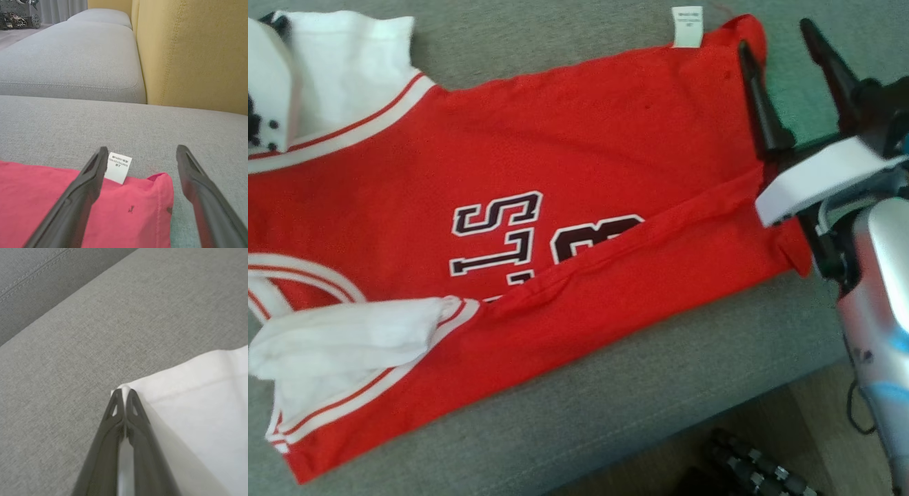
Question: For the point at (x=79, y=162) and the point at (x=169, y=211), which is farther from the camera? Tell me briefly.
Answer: The more distant is the point at (x=79, y=162).

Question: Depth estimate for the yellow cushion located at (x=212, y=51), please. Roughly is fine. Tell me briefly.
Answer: Maybe 0.38 metres.

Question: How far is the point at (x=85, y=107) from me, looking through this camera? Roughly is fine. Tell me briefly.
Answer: I'd estimate 0.33 metres.

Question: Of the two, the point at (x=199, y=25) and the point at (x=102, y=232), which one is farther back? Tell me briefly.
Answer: The farther one is the point at (x=199, y=25).

